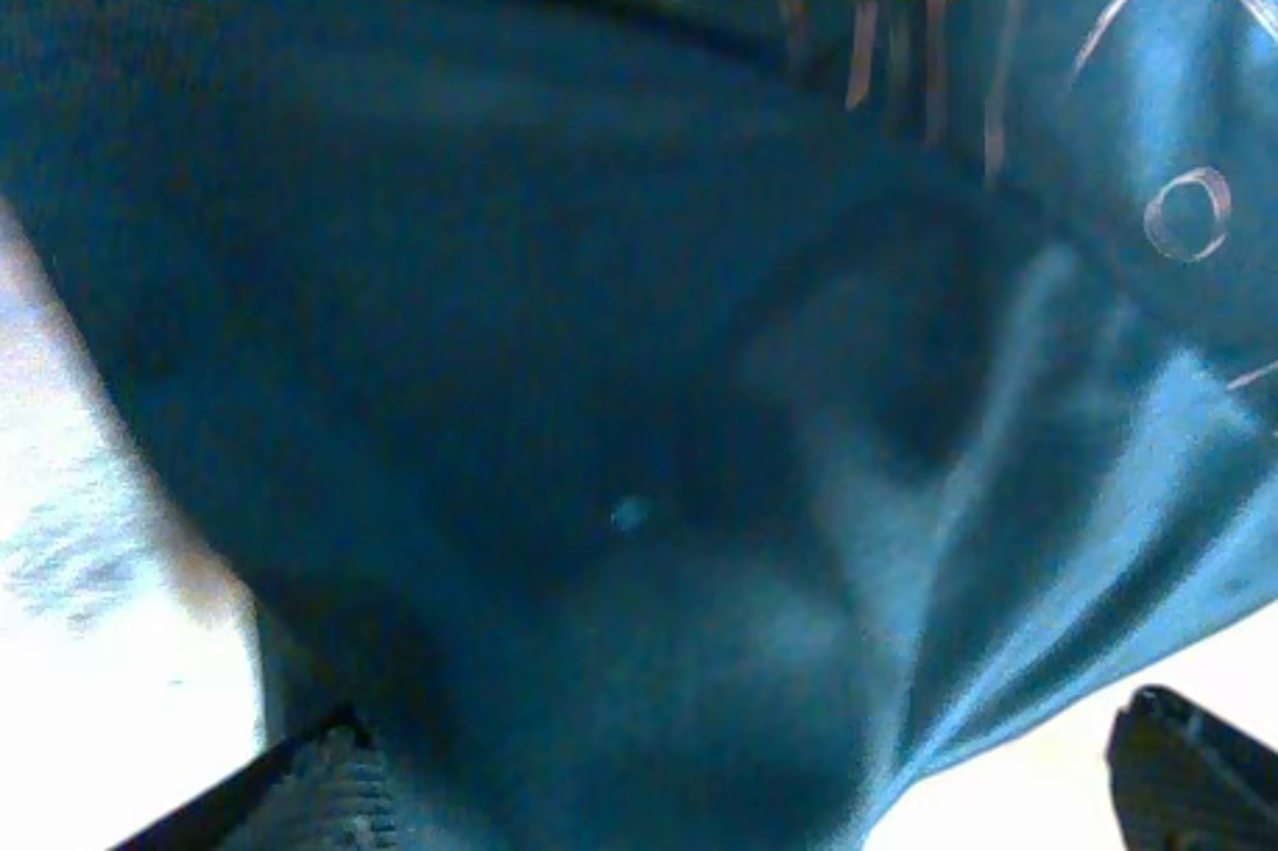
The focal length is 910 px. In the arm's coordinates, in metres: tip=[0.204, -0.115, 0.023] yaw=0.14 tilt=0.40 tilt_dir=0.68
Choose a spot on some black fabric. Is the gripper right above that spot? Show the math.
Black fabric: pixel (693, 403)
Spot straight below the gripper: (735, 700)
Error right in the image ≈ -0.001 m
Error up in the image ≈ 0.031 m
Image right, in the arm's axes = (cos(yaw), sin(yaw)) = (cos(0.14), sin(0.14)) = (0.990, 0.140)
Image up, in the arm's axes = (-sin(yaw), cos(yaw)) = (-0.140, 0.990)
Move = error right × image right + error up × image up = -0.001 × (0.990, 0.140) + 0.031 × (-0.140, 0.990) = (-0.005, 0.031) m
Goal = tip + move = (0.204, -0.115) + (-0.005, 0.031) = (0.199, -0.084) m
Length of the move = √((-0.005)² + 0.031²) = 0.031 m
Lined up (within 0.02 m)? 0.031 ≥ 0.02, so no
